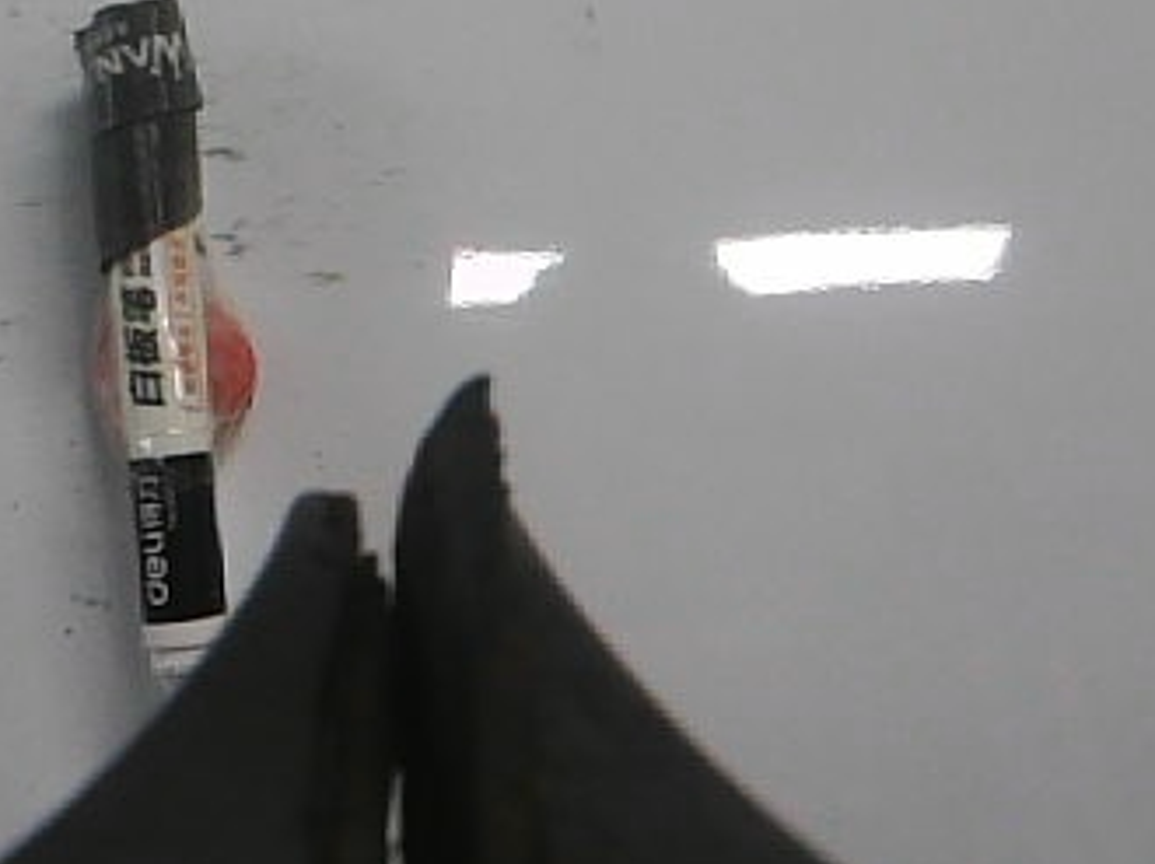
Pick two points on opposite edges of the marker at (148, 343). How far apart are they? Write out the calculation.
Physical span ≈ 1.6 cm
Endpoints: (114, 347), (208, 338)
Span in pixels = √((208 − 114)² + (347 − 338)²) = 94 px
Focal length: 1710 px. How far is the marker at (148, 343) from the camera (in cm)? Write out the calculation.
Distance from the camera = focal length × physical span / span in pixels = 1710 × 1.6 / 94 = 29.1 cm
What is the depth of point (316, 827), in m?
0.078
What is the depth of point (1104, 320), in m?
0.331
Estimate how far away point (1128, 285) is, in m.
0.332
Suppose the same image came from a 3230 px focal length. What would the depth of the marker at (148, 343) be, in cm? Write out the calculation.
Distance from the camera = focal length × physical span / span in pixels = 3230 × 1.6 / 94 = 55.0 cm
